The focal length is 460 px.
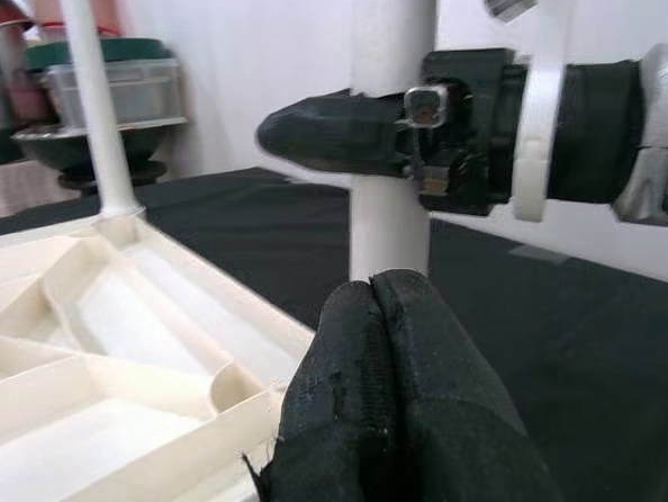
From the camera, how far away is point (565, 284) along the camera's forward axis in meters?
0.434

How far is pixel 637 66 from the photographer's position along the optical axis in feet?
0.487

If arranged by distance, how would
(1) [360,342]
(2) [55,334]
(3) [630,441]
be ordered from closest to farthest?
(1) [360,342]
(3) [630,441]
(2) [55,334]

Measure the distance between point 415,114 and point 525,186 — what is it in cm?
4.6

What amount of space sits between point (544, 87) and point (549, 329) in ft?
0.879

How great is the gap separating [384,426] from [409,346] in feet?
0.041

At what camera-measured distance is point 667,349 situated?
331 mm

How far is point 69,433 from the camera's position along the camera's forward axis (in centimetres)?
25.5

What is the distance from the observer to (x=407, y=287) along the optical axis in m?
0.082

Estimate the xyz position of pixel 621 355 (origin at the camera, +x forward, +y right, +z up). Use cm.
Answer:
(32.8, 21.2, -7.7)

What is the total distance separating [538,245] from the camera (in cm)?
53.1

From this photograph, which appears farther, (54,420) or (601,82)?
(54,420)

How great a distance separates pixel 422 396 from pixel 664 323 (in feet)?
1.318

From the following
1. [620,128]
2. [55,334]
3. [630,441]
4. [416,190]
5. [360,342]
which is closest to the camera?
[360,342]

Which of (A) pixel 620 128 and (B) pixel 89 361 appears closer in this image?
(A) pixel 620 128

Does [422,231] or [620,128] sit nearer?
[620,128]

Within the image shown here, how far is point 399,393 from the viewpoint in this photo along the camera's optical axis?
0.064m

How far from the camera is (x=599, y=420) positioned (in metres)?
0.267

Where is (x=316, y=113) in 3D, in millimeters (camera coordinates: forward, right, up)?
(179, -6, 54)

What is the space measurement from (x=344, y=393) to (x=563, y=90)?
0.137m

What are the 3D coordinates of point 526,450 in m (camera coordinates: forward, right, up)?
(0.060, 0.026, -0.027)

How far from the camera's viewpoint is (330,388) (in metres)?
0.063
